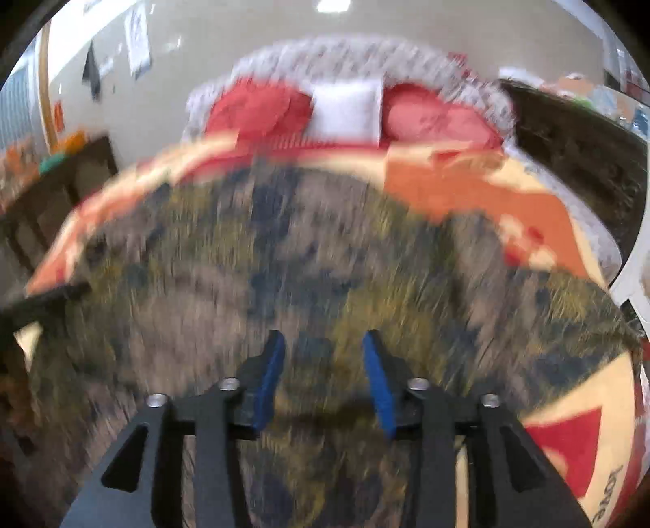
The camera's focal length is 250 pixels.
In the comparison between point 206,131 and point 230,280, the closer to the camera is point 230,280.
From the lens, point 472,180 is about 11 inches away.
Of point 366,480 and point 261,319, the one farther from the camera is point 261,319.
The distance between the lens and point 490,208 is 10 inches.
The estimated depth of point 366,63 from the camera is 25 inches.
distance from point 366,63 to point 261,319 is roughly 36 inches
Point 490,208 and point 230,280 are 12 inches apart.
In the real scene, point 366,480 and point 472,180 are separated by 14 inches, point to point.
